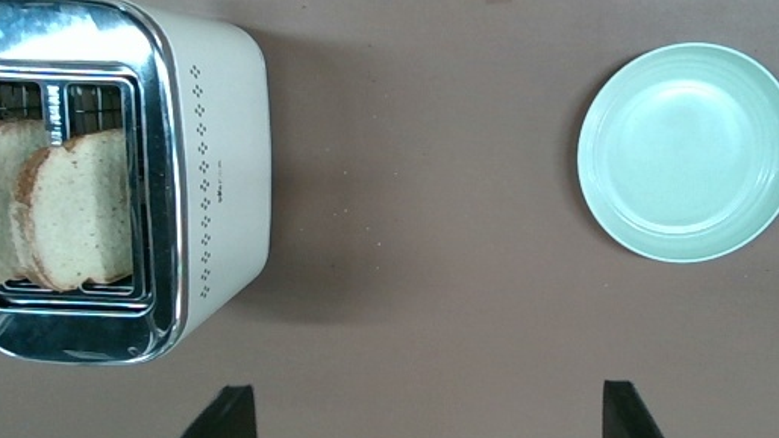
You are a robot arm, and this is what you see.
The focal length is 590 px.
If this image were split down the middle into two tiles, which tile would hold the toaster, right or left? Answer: Left.
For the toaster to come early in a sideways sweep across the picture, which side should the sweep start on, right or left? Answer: Left.
